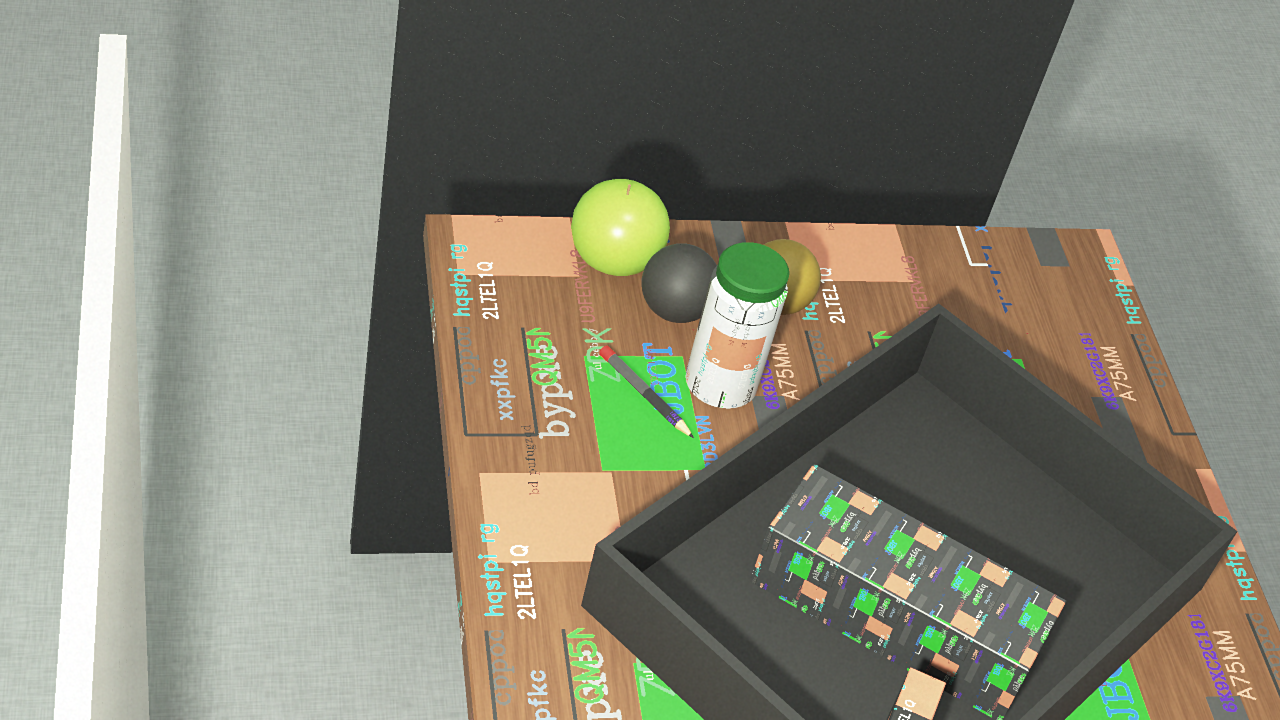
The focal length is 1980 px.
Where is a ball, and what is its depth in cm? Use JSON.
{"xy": [677, 282], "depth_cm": 162.7}
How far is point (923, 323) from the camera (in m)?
1.61
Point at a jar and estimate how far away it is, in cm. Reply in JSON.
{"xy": [737, 325], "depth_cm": 154.0}
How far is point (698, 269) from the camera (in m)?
1.63
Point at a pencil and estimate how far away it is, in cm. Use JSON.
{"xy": [644, 390], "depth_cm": 160.5}
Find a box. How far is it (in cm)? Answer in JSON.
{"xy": [906, 590], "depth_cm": 142.8}
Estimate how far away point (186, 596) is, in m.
2.38
